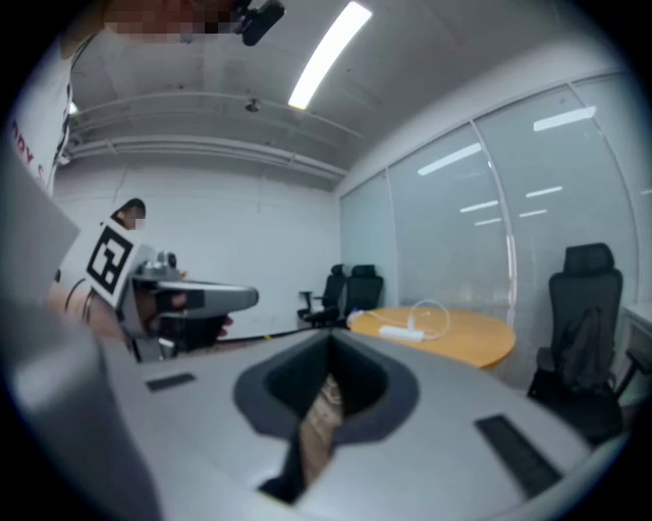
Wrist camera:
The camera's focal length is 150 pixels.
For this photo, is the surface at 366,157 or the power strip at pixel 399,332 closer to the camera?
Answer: the power strip at pixel 399,332
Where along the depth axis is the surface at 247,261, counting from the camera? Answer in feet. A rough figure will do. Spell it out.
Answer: seven feet
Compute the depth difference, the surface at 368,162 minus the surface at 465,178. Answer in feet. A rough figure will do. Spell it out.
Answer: three feet
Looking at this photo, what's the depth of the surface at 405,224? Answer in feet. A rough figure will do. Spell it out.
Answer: five feet
